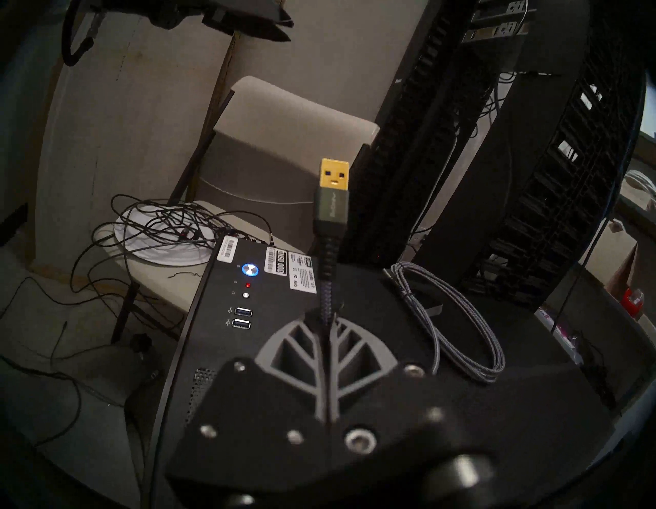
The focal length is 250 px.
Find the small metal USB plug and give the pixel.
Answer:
(334, 178)

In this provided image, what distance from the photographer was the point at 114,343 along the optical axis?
71.9cm

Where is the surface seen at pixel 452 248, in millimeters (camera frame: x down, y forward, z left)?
(0, 454, -240)

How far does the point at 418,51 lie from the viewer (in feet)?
2.55

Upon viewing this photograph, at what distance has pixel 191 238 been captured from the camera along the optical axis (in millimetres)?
586

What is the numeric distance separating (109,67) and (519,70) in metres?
1.13

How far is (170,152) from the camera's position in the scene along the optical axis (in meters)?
0.77

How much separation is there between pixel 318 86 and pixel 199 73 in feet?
1.42

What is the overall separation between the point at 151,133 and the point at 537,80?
101.7 cm

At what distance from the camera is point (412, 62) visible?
798mm

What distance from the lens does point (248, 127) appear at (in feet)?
2.44

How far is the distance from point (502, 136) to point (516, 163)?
2.76 inches

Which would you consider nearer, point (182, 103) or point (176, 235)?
point (176, 235)

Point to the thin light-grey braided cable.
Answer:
(462,319)

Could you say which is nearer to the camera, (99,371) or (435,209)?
(99,371)

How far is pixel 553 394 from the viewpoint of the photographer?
26.3 centimetres

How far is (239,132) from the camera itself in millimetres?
746

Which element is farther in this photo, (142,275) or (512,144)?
(142,275)

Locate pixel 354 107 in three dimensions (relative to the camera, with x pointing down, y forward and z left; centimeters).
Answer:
(-57.1, 97.1, -12.2)
